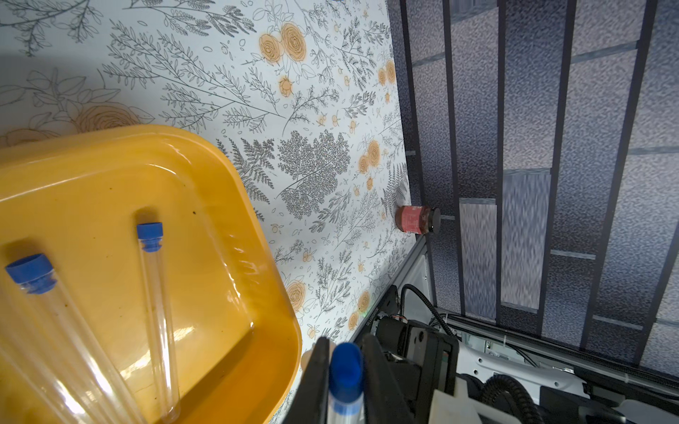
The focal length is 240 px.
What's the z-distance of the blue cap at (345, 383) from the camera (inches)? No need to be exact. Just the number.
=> 3
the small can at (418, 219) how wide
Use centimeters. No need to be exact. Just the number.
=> 5
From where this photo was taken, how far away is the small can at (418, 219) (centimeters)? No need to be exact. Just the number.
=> 49
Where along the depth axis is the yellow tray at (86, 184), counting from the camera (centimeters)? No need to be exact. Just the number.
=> 16
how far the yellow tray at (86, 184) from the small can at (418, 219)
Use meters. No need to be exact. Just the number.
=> 0.47
